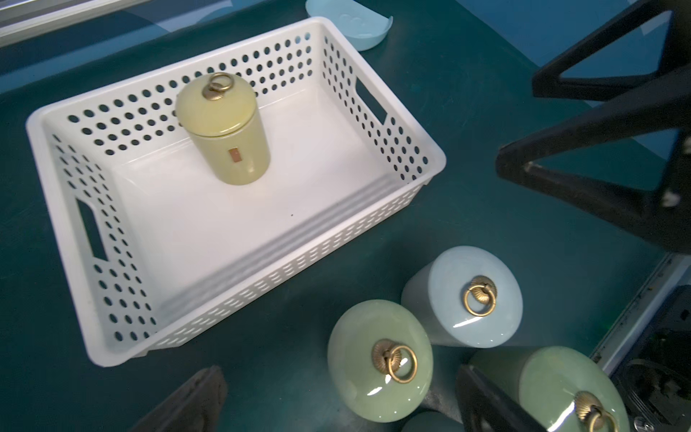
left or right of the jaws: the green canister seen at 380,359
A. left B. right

B

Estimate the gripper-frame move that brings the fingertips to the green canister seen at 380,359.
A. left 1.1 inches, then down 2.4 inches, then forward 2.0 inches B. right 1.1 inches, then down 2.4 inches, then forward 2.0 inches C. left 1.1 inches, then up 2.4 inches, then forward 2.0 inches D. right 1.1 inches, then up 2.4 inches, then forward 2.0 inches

B

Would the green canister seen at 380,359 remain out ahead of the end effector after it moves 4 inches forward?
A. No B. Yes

A

